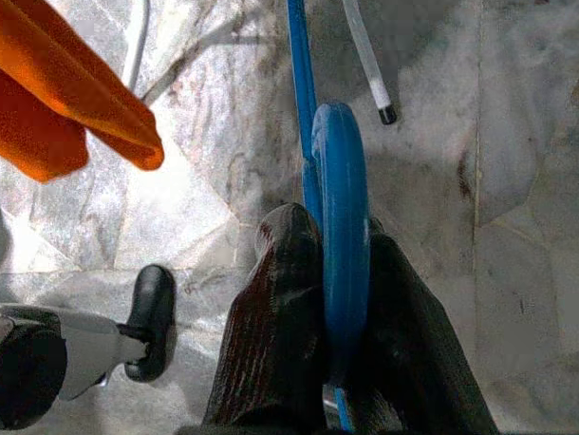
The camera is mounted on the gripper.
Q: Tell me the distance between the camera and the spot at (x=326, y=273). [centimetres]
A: 6
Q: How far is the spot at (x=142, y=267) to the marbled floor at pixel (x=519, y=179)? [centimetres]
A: 67
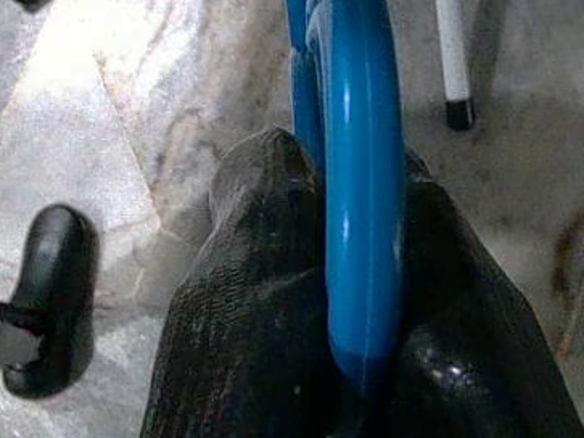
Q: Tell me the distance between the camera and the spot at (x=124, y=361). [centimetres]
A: 67
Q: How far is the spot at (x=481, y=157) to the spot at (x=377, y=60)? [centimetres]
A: 61
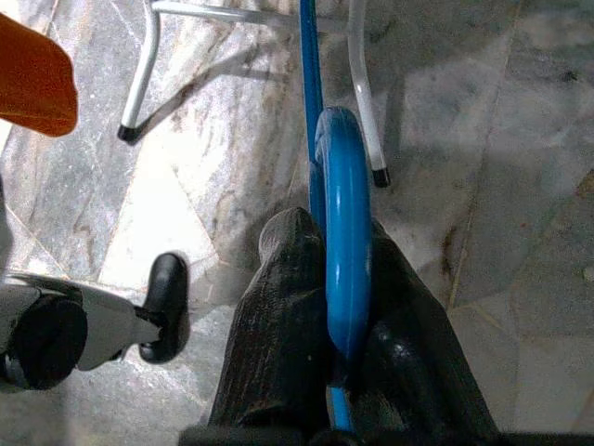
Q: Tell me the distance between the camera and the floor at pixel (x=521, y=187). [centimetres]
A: 63
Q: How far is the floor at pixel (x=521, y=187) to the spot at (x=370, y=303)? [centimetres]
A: 68
